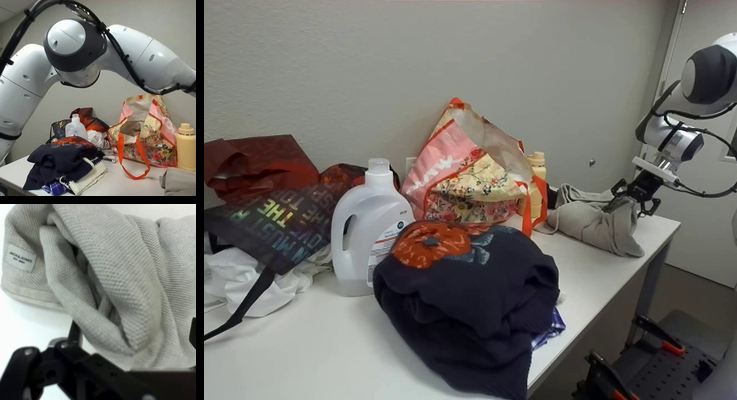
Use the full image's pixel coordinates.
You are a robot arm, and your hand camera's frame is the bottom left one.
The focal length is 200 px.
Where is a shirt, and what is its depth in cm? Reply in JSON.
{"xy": [110, 266], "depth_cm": 13.5}
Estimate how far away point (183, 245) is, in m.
0.185
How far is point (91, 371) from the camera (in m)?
0.086
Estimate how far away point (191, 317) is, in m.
0.181
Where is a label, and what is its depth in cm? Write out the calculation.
Location: (20, 257)
Edge pixels: (6, 252), (34, 265)
Span in the image = √((34 − 6)² + (265 − 252)²) = 31 px
Actual span ≈ 3.0 cm
Depth = focal length × actual span / span in the image = 200 × 3.0 / 31 = 19.4 cm
